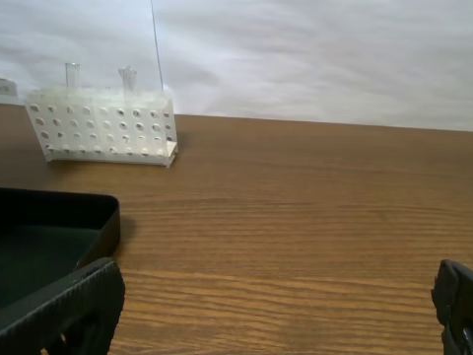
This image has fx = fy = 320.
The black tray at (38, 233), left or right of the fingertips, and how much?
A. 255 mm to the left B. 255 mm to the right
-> A. 255 mm to the left
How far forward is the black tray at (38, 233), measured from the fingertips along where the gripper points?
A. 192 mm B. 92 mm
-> A. 192 mm
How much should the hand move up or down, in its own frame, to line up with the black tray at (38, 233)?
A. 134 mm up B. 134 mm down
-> B. 134 mm down
